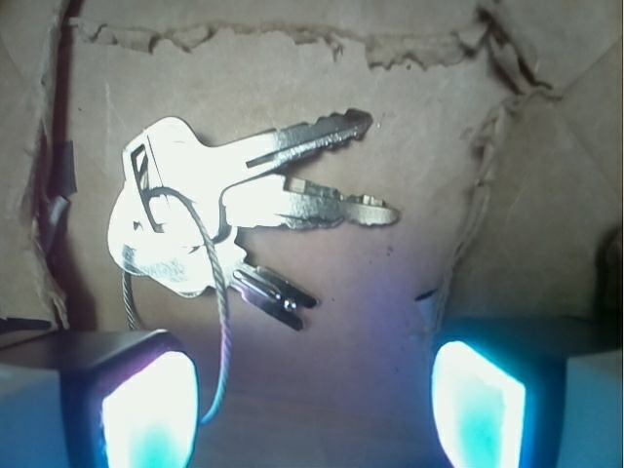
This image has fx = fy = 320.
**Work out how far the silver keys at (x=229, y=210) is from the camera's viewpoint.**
0.074 metres

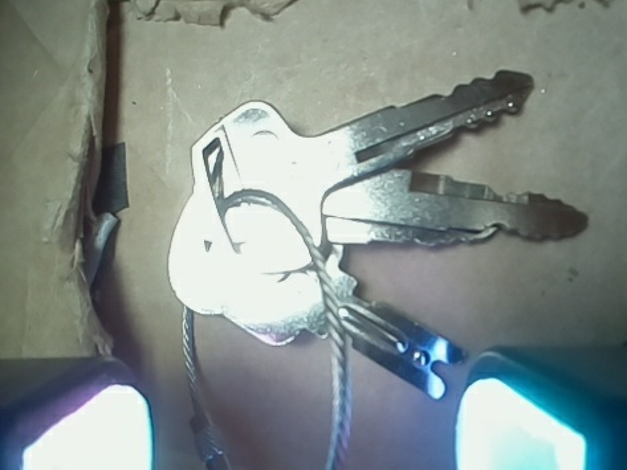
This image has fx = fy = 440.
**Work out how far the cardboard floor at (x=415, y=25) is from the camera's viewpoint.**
0.074 metres

